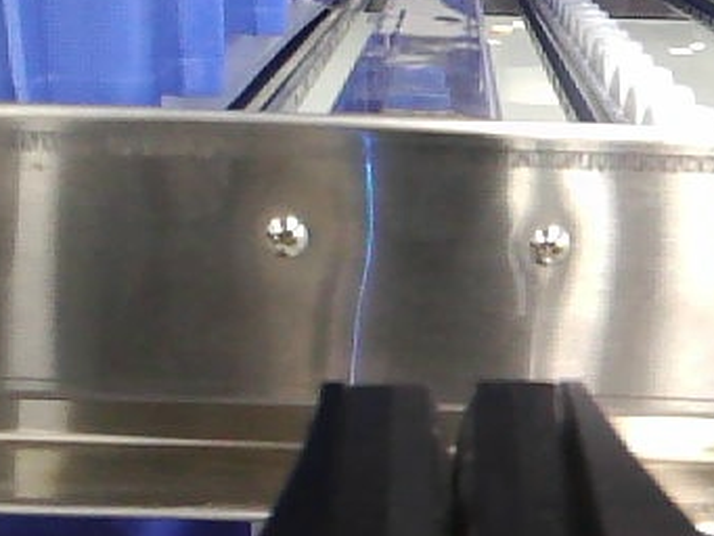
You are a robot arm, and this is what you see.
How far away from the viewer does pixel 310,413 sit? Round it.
24 centimetres.
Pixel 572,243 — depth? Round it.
22 centimetres.
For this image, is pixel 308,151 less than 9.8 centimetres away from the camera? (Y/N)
N.
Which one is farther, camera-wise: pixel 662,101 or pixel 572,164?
Pixel 662,101.
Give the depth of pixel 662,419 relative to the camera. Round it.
23 centimetres.
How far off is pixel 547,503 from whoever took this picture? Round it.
9 centimetres.
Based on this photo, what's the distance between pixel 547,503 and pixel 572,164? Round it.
14 centimetres.
